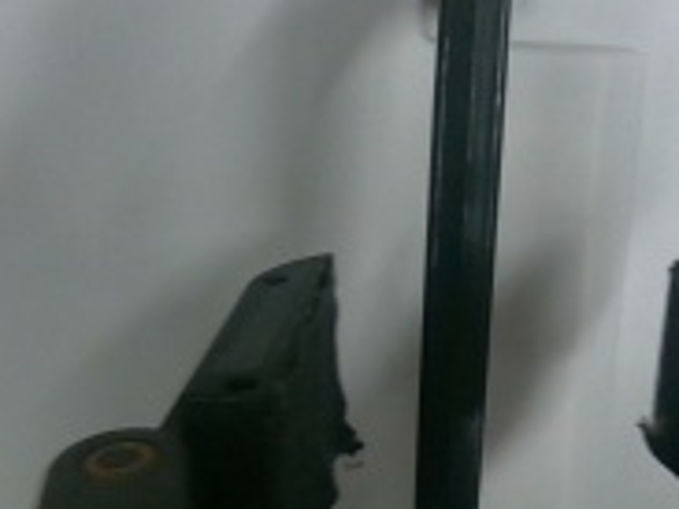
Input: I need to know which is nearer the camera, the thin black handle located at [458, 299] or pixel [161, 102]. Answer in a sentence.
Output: Between pixel [161, 102] and the thin black handle located at [458, 299], the nearer to the camera turns out to be the thin black handle located at [458, 299].
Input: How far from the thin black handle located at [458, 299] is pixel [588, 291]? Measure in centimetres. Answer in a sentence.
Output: A string stretched from pixel [588, 291] to the thin black handle located at [458, 299] would measure 6.6 cm.
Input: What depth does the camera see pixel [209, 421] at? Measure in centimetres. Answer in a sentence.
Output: The depth at pixel [209, 421] is 7.4 cm.
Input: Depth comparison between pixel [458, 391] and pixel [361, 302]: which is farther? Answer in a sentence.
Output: Between pixel [458, 391] and pixel [361, 302], the more distant from the lens is pixel [361, 302].
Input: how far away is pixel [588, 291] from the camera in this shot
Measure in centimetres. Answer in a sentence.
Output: Pixel [588, 291] sits 13.0 cm from the camera.
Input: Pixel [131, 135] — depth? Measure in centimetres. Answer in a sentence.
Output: In camera coordinates, pixel [131, 135] has a depth of 13.1 cm.
